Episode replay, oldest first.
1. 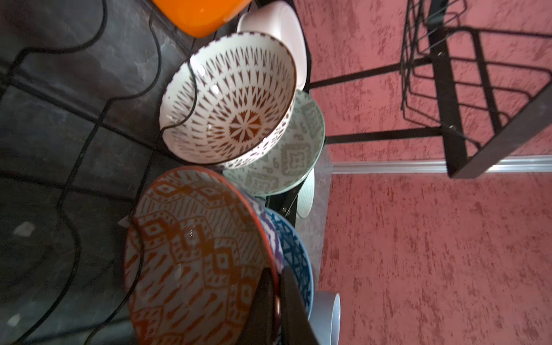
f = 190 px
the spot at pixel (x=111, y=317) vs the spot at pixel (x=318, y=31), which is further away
spot at pixel (x=318, y=31)
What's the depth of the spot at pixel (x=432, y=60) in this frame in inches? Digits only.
9.4
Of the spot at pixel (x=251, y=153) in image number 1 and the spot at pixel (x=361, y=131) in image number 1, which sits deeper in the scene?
spot at pixel (x=361, y=131) in image number 1
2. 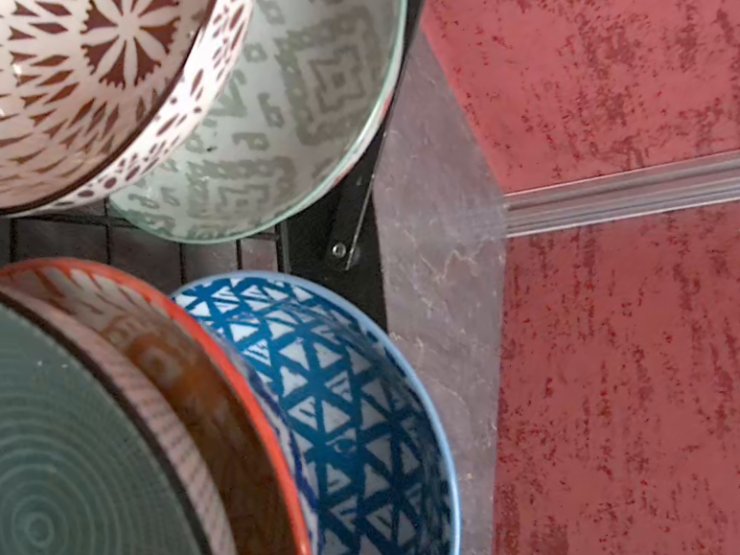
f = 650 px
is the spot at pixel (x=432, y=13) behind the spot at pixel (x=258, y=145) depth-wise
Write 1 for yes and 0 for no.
1
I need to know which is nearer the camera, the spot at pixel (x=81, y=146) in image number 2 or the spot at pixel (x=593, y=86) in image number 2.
spot at pixel (x=81, y=146) in image number 2
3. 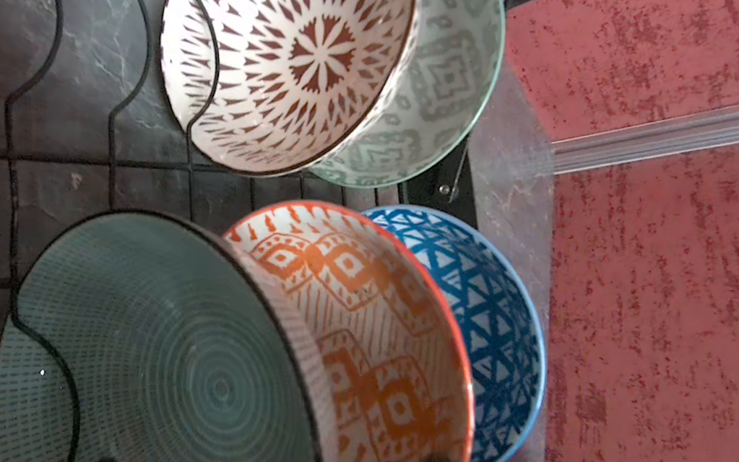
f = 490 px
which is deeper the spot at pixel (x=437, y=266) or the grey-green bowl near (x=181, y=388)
spot at pixel (x=437, y=266)
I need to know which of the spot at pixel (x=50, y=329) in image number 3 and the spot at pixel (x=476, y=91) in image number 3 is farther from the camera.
spot at pixel (x=476, y=91) in image number 3
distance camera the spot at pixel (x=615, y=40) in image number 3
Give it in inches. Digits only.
25.1
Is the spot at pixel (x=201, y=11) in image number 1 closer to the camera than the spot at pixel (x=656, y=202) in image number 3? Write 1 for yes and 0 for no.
1
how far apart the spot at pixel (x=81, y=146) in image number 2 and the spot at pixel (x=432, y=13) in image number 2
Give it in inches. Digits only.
19.2
